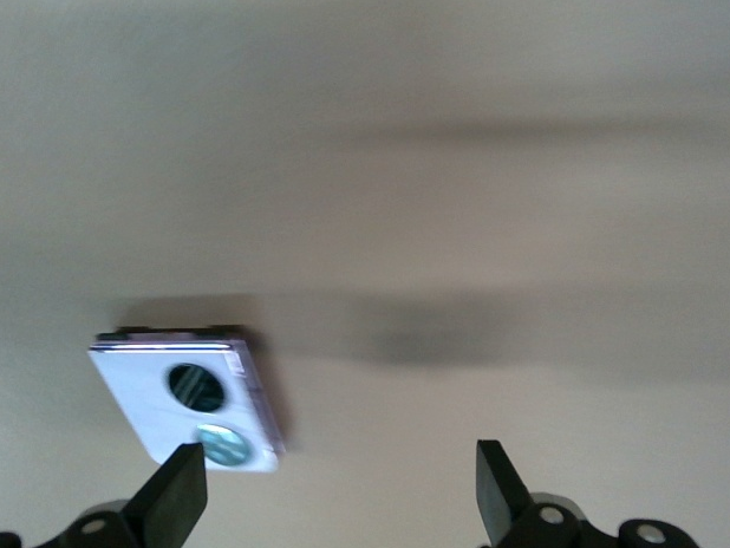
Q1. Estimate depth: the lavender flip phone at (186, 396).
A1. 225 mm

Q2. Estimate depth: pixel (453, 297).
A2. 184 mm

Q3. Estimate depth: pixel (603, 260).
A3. 165 mm

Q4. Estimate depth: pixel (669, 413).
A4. 196 mm

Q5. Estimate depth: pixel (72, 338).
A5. 239 mm

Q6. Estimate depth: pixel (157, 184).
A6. 181 mm

